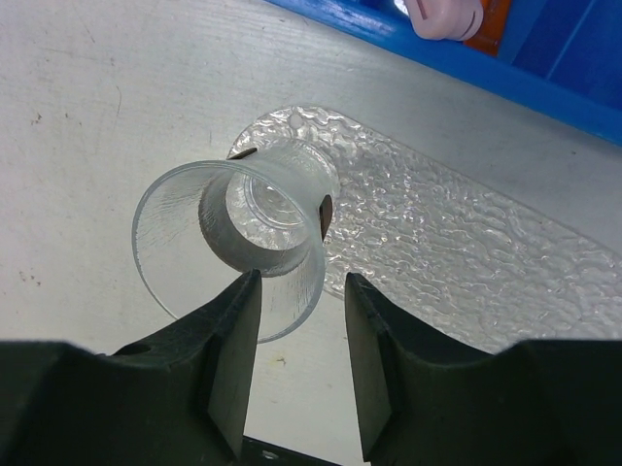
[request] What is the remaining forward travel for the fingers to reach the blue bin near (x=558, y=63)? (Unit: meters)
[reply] 0.064 meters
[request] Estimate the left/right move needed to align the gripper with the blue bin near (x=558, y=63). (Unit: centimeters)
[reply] right by 10.1 centimeters
